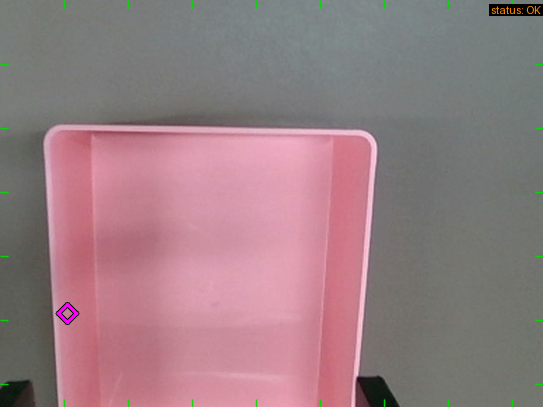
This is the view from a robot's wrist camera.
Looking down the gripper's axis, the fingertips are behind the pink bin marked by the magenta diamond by 10.9 inches.
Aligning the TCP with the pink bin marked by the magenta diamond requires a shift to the left.
